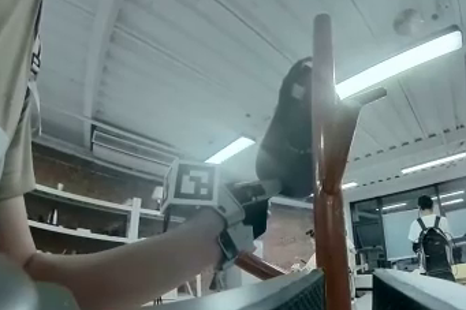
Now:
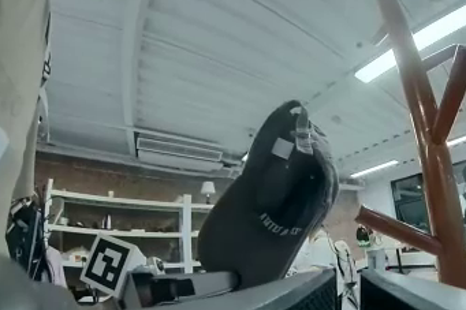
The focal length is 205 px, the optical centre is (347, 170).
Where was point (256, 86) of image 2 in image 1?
[219, 94]
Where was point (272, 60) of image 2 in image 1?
[239, 71]
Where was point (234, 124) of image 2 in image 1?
[193, 129]
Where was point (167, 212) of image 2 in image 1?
[115, 214]
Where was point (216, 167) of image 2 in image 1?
[170, 172]
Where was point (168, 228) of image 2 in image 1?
[114, 232]
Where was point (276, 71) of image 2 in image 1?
[242, 82]
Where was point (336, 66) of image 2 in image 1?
hidden
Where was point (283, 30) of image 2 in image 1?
[253, 43]
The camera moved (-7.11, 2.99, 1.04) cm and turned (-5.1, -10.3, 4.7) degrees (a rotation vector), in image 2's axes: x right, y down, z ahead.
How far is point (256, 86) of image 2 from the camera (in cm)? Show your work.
Same point in image 1: (219, 94)
Lens distortion: too large to triangulate
Depth by eye ≈ 208.5 cm
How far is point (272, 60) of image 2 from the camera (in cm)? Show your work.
Same point in image 1: (239, 71)
Lens distortion: too large to triangulate
Depth by eye ≈ 178.3 cm
